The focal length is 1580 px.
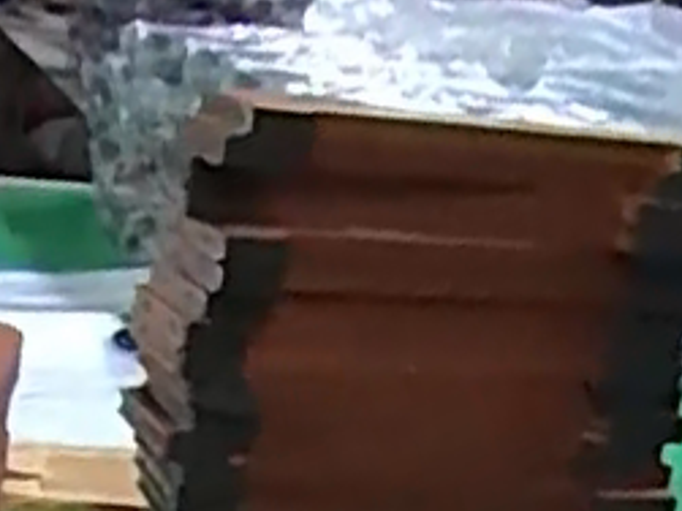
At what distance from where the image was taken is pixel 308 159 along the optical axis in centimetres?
76.7

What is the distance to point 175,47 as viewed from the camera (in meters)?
1.708

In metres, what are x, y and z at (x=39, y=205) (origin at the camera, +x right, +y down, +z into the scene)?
(-0.402, -0.068, 2.094)

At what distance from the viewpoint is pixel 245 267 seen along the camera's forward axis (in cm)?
78.9

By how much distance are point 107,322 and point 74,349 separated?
0.063 m

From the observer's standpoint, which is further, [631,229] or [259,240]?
[631,229]

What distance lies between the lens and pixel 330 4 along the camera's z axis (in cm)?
295.7

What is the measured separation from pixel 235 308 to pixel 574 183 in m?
0.204

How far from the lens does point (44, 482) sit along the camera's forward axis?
3.252 feet

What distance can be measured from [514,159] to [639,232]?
0.285ft

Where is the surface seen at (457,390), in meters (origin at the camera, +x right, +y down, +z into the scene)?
(0.062, 0.072, 0.848)

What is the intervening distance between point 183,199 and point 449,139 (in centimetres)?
14.1

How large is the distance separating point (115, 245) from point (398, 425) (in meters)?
1.106

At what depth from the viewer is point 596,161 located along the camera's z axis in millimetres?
876

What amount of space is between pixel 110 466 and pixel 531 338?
0.316m

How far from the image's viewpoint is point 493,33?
2.496m

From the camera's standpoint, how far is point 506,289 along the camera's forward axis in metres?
0.854

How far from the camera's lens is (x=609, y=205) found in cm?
88.0

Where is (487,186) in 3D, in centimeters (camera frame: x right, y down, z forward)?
(7.6, -3.6, 84.9)
